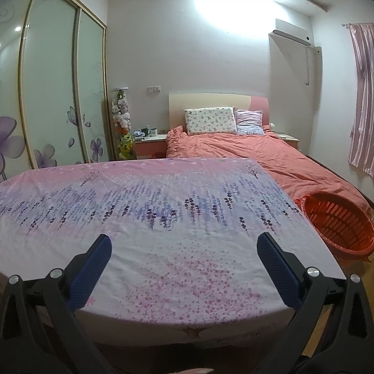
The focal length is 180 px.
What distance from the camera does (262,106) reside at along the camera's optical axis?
7.346 feet

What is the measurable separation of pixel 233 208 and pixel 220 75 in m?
2.357

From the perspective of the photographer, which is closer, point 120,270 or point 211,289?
point 211,289

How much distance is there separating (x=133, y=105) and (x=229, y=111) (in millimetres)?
1302

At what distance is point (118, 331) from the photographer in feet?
0.577

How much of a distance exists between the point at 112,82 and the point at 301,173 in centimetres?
248.1

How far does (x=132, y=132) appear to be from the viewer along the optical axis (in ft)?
7.698

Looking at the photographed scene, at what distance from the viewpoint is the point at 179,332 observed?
0.175m

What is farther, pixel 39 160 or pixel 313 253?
pixel 39 160

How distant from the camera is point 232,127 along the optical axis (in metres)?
2.160

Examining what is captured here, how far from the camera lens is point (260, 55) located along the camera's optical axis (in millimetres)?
1931

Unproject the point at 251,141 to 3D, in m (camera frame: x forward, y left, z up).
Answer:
(1.873, -0.727, 0.515)

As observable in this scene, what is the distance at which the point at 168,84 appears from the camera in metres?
2.101

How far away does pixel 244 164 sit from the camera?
2.034ft

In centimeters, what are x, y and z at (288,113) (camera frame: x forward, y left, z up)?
(236.9, -165.3, 119.7)

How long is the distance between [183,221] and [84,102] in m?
1.809

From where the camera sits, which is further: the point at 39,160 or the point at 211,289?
the point at 39,160
